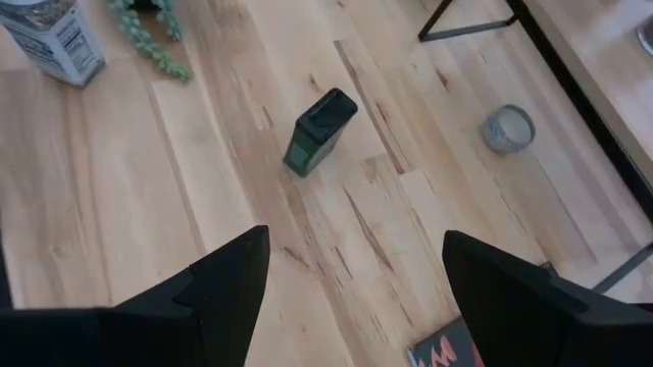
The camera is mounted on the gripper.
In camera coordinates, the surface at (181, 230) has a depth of 11.8 inches.
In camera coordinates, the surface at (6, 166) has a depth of 11.0 inches.
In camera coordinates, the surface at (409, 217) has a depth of 14.5 inches.
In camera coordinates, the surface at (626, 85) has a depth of 12.4 inches.
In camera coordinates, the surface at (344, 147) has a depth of 14.8 inches.
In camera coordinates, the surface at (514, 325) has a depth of 2.9 inches.
